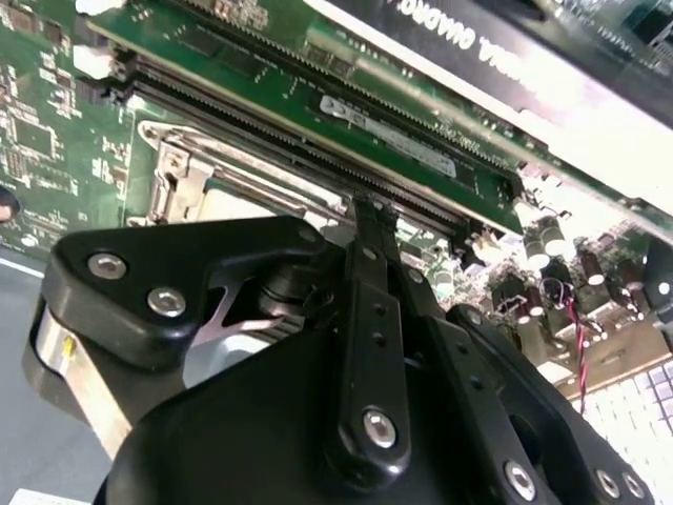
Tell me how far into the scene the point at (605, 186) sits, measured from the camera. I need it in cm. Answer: 7.1 cm
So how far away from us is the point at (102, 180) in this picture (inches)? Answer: 7.1 in
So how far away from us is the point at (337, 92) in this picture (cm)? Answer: 13.1 cm
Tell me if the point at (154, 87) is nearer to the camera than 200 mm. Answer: Yep
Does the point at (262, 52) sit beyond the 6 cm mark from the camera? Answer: Yep
